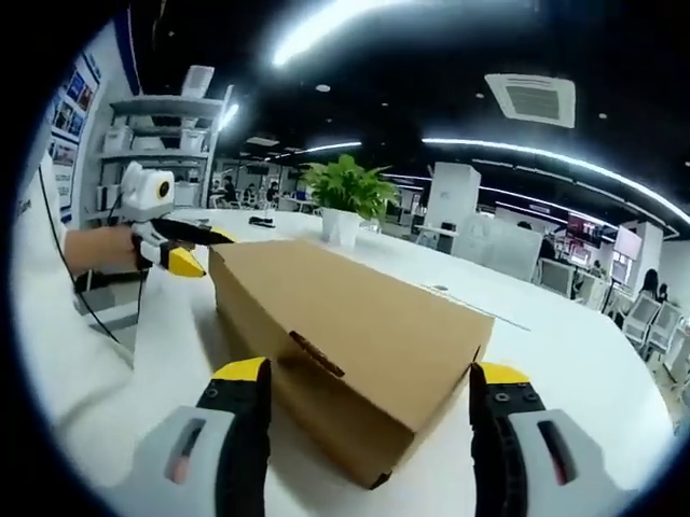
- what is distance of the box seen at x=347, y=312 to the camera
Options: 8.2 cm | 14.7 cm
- 14.7 cm
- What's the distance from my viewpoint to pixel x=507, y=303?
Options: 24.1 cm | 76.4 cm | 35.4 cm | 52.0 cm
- 52.0 cm
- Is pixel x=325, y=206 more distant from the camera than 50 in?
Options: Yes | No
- No
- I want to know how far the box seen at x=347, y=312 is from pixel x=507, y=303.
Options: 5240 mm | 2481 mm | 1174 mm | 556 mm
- 556 mm
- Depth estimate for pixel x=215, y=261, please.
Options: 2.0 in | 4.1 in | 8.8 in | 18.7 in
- 8.8 in
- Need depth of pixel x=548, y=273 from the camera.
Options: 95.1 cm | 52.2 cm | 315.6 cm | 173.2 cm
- 173.2 cm
